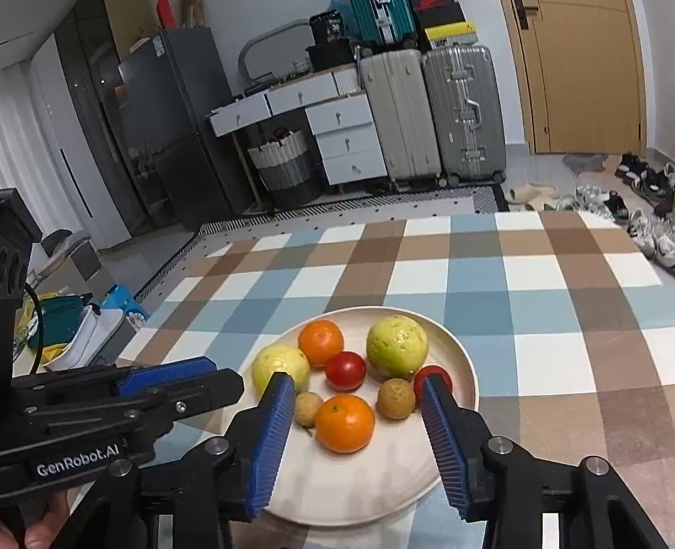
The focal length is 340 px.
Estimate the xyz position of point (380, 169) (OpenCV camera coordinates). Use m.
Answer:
(0.229, -0.574, 1.771)

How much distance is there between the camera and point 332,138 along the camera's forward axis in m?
1.738

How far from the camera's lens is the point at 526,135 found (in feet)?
5.868

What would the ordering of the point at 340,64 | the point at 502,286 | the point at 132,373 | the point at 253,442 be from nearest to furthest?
the point at 253,442 → the point at 132,373 → the point at 502,286 → the point at 340,64

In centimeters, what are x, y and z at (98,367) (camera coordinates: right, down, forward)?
(-14.5, 5.2, 16.1)

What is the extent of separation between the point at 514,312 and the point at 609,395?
0.404 ft

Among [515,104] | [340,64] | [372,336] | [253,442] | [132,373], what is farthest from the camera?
[515,104]

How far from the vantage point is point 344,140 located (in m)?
1.724

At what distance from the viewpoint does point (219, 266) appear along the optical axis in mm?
555

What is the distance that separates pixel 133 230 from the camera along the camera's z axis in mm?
2755

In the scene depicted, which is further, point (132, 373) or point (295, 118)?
point (295, 118)

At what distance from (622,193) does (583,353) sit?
62.35 inches

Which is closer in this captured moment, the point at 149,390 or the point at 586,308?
the point at 149,390

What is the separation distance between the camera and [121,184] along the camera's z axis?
2446 mm

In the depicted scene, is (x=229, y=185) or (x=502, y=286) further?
(x=229, y=185)

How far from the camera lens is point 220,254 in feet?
1.963

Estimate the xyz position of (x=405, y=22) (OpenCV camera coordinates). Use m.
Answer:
(0.308, -1.252, 1.307)

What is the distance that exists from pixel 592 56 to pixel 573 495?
239.3 cm

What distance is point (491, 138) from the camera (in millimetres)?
1451

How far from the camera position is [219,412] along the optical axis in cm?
28.4

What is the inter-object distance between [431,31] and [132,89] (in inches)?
75.40

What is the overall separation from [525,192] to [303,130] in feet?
4.290

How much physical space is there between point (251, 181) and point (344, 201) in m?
0.685
